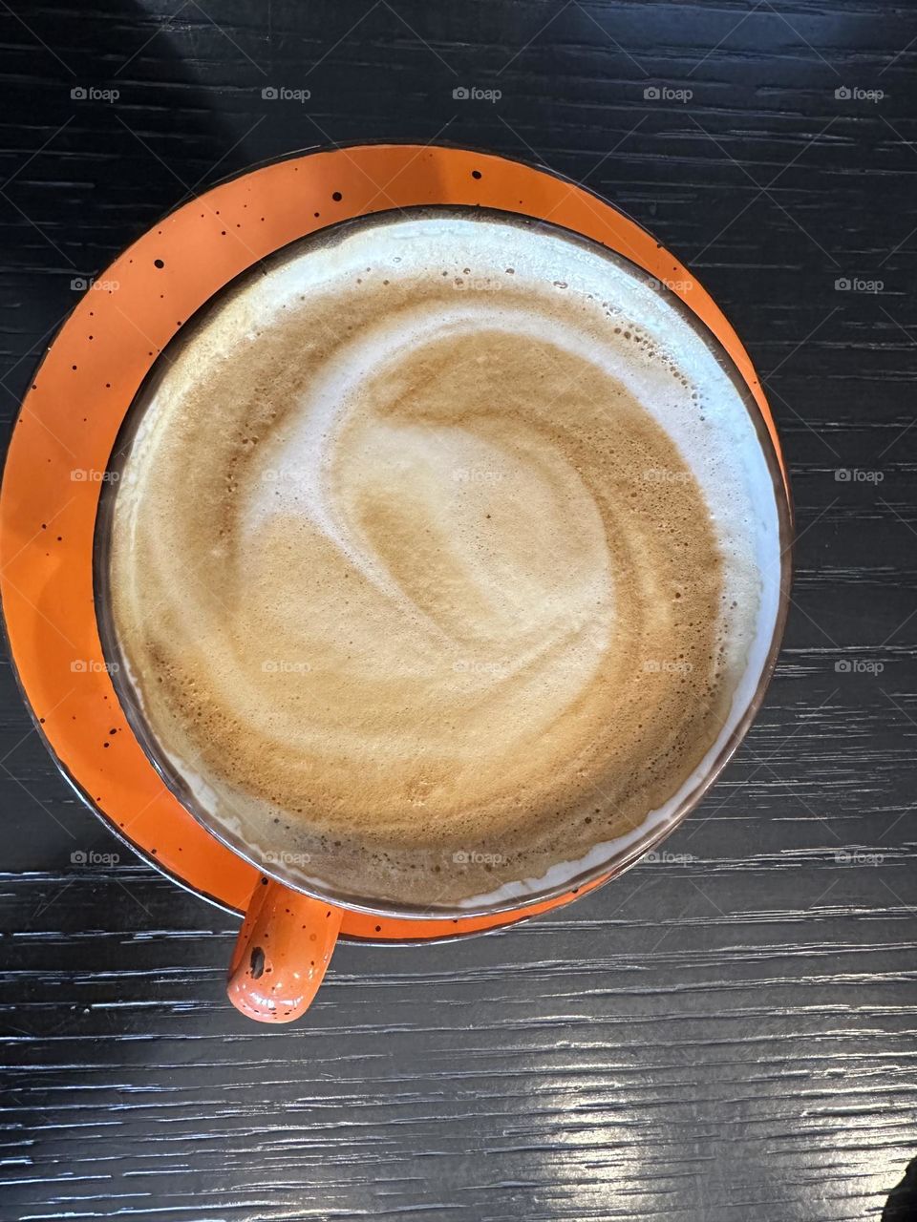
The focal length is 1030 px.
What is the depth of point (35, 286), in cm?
19.5
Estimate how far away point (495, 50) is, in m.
0.202
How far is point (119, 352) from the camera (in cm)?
17.1
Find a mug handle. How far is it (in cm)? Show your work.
Pixel: (282, 952)
Edges: (260, 1021), (301, 893)
Size in the image = sqrt((301 - 260)**2 + (1021 - 893)**2) = 134 px
Physical size ~ 2.1 cm
Depth = focal length * physical size / size in the image = 1030 * 2.1 / 134 = 16.1 cm
